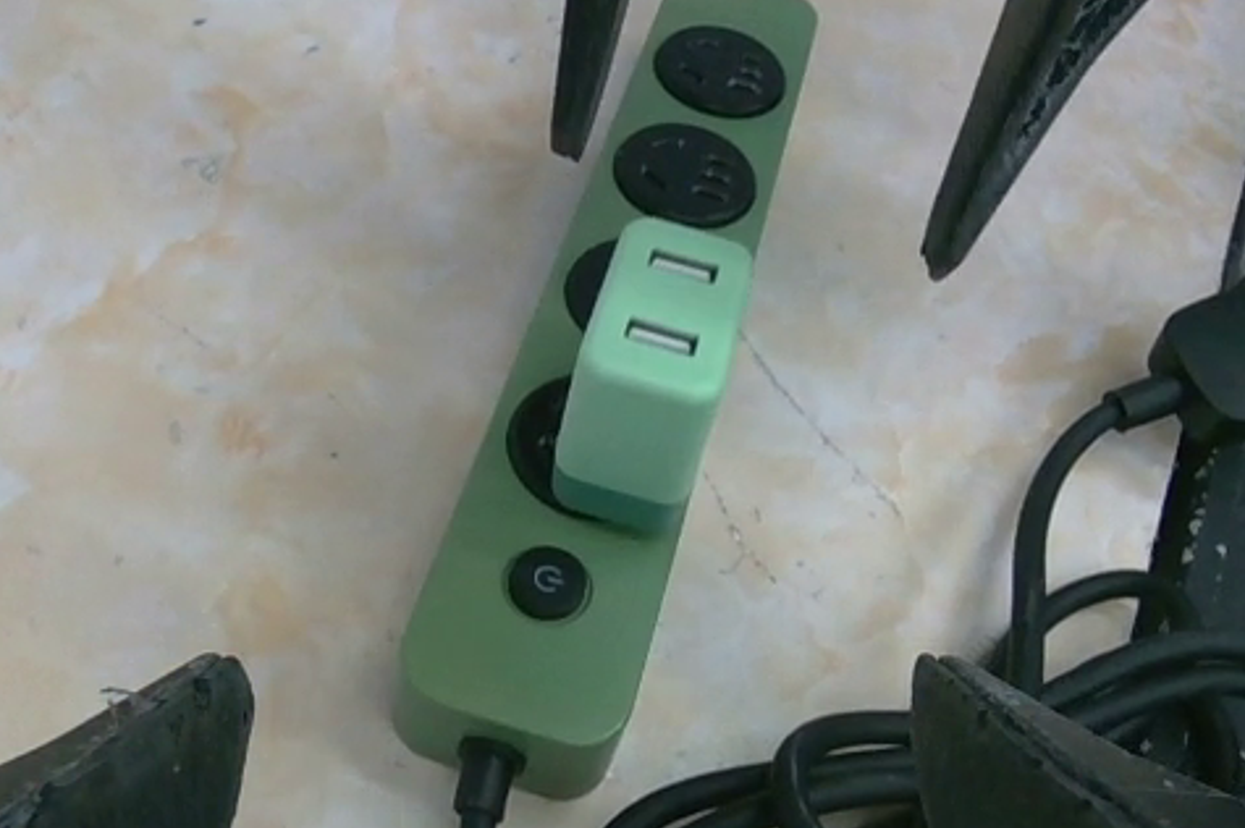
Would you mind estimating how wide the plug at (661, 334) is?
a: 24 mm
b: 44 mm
a
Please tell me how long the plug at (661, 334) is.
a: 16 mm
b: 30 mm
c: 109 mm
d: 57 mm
d
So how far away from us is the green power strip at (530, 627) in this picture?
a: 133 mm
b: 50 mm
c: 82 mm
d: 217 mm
d
